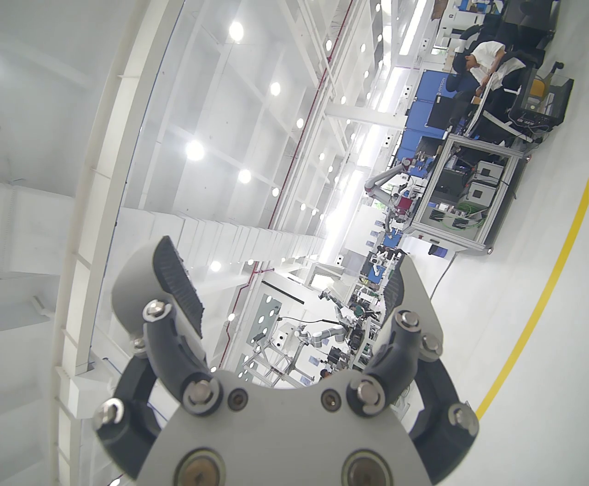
What's the distance to point (366, 95) from the camera position (meters)? Answer in JSON. -> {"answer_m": 7.36}
What's the distance between point (181, 243) and point (366, 95) (meters)? Answer in JSON. -> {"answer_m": 7.71}
Depth of point (181, 243) from the viewer (meters)? Answer in JSON. -> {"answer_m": 3.99}
